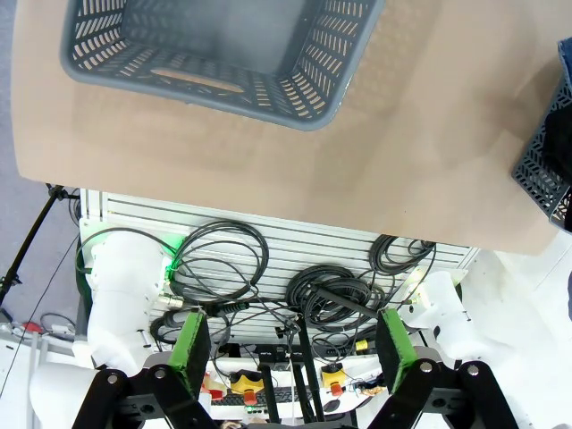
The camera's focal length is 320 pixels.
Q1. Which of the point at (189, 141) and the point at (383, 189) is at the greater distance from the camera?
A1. The point at (383, 189)

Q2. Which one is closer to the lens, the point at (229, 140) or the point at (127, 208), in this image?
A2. The point at (229, 140)

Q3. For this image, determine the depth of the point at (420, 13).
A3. 0.31 m

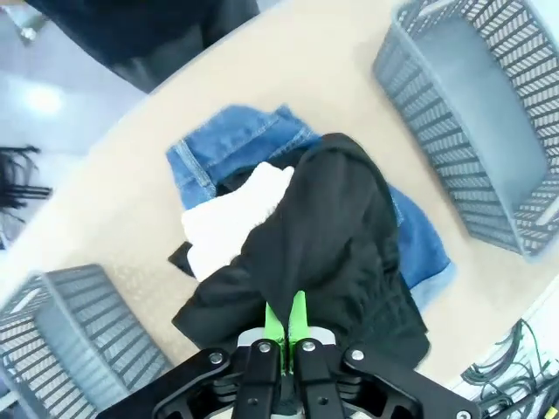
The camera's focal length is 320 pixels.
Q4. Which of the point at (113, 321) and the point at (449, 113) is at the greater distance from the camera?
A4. The point at (113, 321)

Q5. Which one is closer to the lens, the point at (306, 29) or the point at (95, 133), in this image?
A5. The point at (306, 29)

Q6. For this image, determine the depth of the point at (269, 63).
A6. 0.37 m

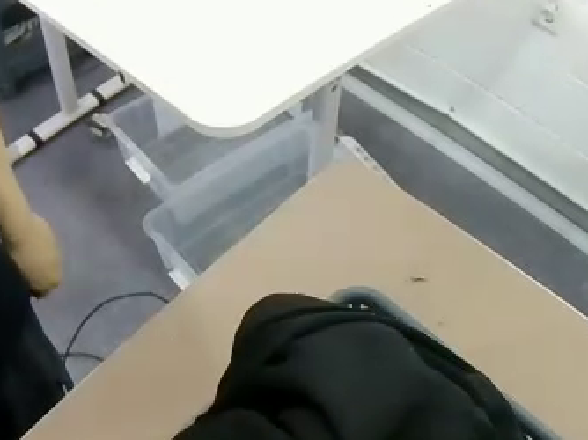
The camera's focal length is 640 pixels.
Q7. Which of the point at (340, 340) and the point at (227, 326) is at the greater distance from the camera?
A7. The point at (227, 326)

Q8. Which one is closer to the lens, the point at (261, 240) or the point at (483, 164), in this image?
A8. The point at (261, 240)

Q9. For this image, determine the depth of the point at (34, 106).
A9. 1.96 m

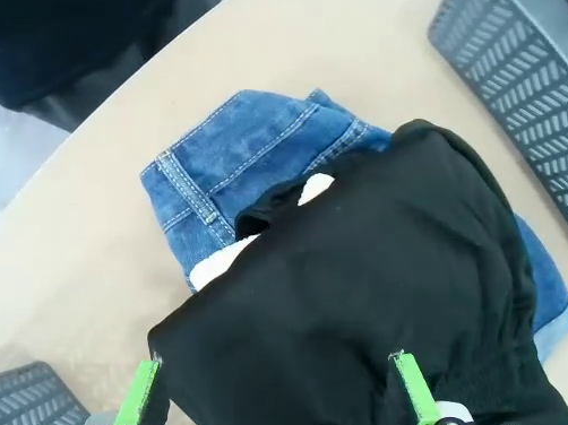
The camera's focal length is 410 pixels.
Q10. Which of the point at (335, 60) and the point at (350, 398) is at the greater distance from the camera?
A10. The point at (335, 60)

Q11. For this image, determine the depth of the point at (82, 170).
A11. 0.32 m

